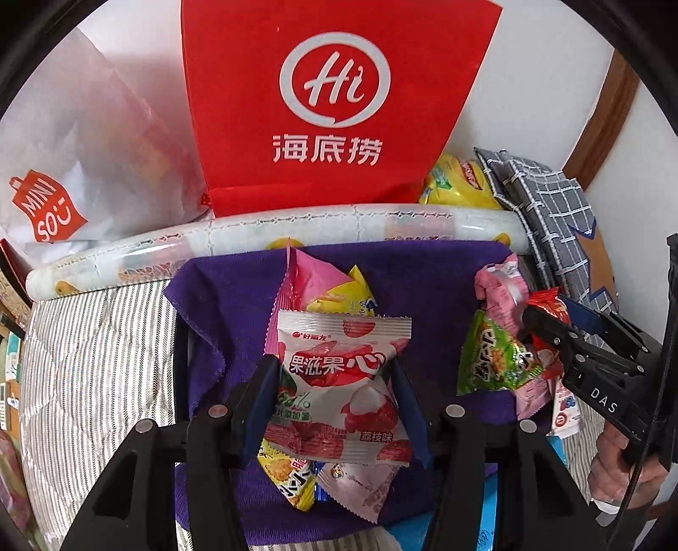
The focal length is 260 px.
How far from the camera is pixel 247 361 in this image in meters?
0.18

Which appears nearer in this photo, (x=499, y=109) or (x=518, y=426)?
(x=518, y=426)

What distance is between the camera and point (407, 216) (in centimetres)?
22.4

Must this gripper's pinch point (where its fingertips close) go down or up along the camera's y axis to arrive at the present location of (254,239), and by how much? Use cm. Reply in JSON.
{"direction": "up", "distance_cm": 7.9}

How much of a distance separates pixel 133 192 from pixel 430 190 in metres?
0.31

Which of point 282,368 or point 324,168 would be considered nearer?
point 282,368

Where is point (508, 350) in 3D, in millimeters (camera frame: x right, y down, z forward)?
(131, 42, 162)

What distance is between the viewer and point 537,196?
0.23 metres

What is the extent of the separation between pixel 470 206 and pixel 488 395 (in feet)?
0.72

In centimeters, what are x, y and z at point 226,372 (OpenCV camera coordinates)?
(-8.0, 5.7, 17.6)

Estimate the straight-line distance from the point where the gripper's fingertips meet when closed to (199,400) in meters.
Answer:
0.10

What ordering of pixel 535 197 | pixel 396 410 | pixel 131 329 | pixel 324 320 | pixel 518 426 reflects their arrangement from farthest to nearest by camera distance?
pixel 535 197 > pixel 131 329 > pixel 324 320 > pixel 396 410 > pixel 518 426

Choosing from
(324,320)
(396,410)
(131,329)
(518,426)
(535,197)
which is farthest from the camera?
(535,197)

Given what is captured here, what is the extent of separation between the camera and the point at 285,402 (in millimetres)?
101

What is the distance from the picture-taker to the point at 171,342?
0.19m

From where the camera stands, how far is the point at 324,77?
0.465ft

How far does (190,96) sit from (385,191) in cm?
20.3

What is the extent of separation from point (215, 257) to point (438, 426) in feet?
0.62

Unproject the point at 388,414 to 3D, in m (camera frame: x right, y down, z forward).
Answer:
(0.022, 0.050, 0.099)

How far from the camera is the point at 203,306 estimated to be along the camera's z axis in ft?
0.60

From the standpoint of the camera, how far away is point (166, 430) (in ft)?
0.21

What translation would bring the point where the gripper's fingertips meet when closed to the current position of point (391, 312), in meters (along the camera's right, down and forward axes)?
(0.050, -0.020, 0.094)

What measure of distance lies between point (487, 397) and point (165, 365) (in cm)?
28.1

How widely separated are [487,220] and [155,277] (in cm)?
35.0

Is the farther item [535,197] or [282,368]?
[535,197]

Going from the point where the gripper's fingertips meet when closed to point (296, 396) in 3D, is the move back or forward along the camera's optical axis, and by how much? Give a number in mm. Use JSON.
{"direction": "back", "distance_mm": 28}

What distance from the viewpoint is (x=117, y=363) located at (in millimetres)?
167
